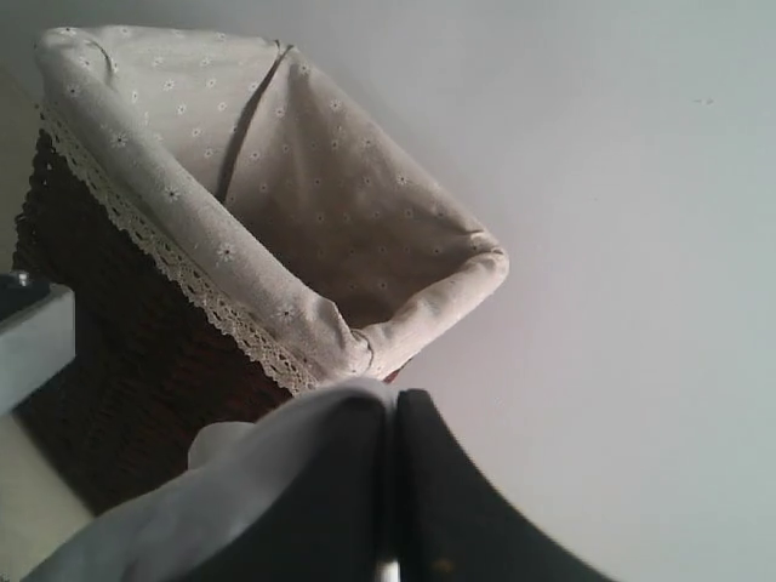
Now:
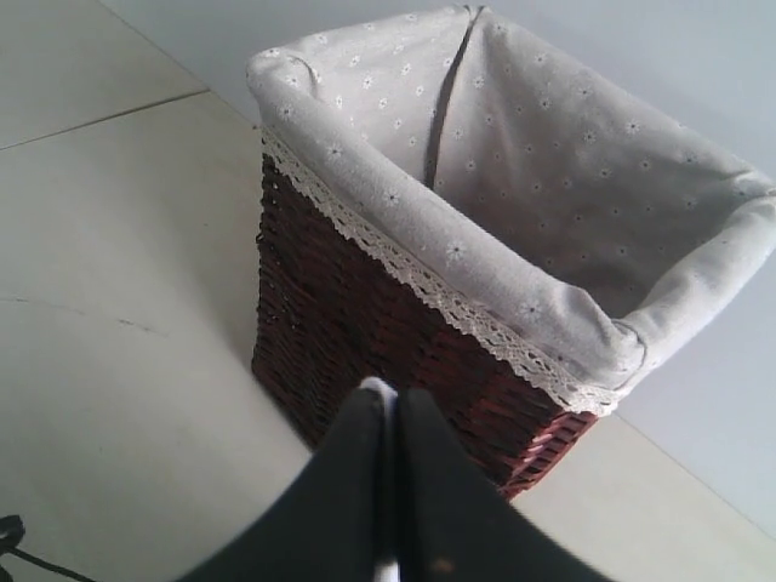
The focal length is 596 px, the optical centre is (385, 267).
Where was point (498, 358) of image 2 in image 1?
[252, 359]
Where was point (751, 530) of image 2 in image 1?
hidden
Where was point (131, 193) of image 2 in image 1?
out of view
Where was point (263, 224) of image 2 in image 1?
[27, 205]
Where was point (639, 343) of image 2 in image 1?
[368, 349]
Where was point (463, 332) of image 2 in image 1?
[223, 333]
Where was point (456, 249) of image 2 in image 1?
[226, 251]
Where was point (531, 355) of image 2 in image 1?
[281, 357]
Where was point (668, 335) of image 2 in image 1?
[393, 346]
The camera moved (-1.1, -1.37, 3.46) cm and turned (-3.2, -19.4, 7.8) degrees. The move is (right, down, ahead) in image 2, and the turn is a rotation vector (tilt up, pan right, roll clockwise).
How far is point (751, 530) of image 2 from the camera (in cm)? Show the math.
Match in image 1: hidden, so can't triangulate
Estimated depth ≈ 62.4 cm
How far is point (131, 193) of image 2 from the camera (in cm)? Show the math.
Match in image 1: out of view, so can't triangulate
Estimated depth ≈ 80.1 cm
